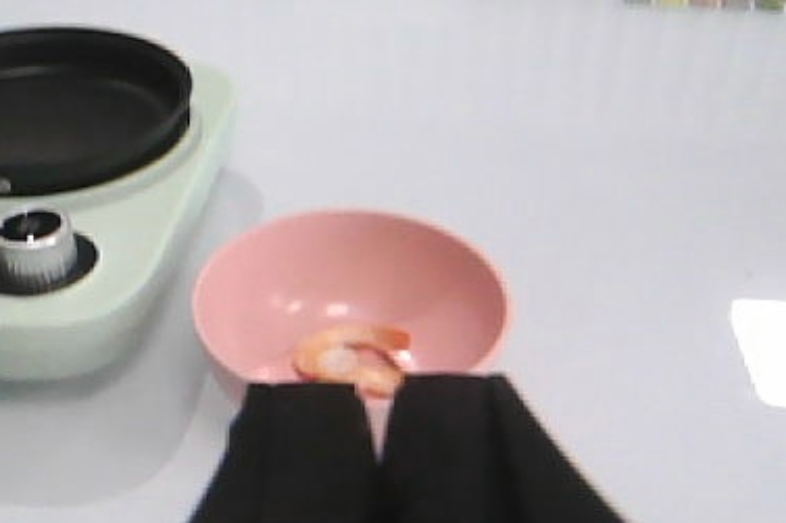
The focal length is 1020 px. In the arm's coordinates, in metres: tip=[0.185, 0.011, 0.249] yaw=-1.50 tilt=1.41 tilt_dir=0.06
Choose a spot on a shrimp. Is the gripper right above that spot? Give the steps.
Shrimp: at (357, 355)
Going straight down, the gripper lands at: (381, 457)
Offset right in the picture ≈ -0.004 m
Offset up in the picture ≈ 0.267 m
Picture right, in the arm's axes = (cos(yaw), sin(yaw)) = (cos(-1.50), sin(-1.50)) = (0.071, -0.997)
Picture up, in the arm's axes = (-sin(yaw), cos(yaw)) = (0.997, 0.071)
Move = offset right · picture right + offset up · picture up = -0.004 · (0.071, -0.997) + 0.267 · (0.997, 0.071) = (0.266, 0.023) m
New position = tip + move = (0.185, 0.011) + (0.266, 0.023) = (0.451, 0.034) m
Distance to move = √(0.266² + 0.023²) = 0.267 m
Lined up (within 0.02 m)? 0.267 ≥ 0.02, so no
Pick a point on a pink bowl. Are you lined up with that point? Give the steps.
Pink bowl: at (303, 274)
Going straight down, the gripper lands at: (381, 457)
Offset right in the picture ≈ -0.028 m
Offset up in the picture ≈ 0.296 m
Picture right, in the arm's axes = (cos(yaw), sin(yaw)) = (cos(-1.50), sin(-1.50)) = (0.071, -0.997)
Picture up, in the arm's axes = (-sin(yaw), cos(yaw)) = (0.997, 0.071)
Move = offset right · picture right + offset up · picture up = -0.028 · (0.071, -0.997) + 0.296 · (0.997, 0.071) = (0.293, 0.049) m
New position = tip + move = (0.185, 0.011) + (0.293, 0.049) = (0.478, 0.060) m
Distance to move = √(0.293² + 0.049²) = 0.297 m
Lined up (within 0.02 m)? 0.297 ≥ 0.02, so no
